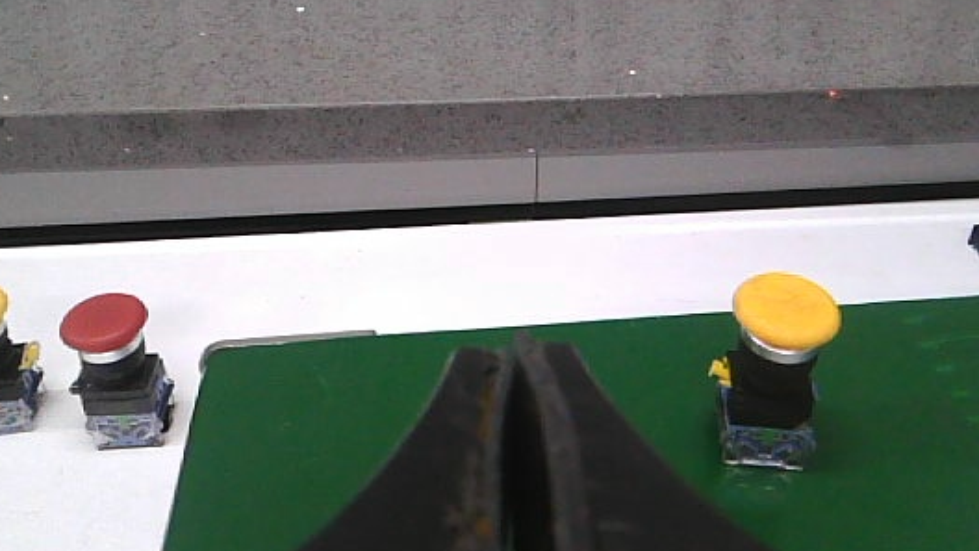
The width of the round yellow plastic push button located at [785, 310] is 1.5 in.
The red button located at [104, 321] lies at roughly 16.9 in from the camera.
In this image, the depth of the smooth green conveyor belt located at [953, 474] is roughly 14.3 in.
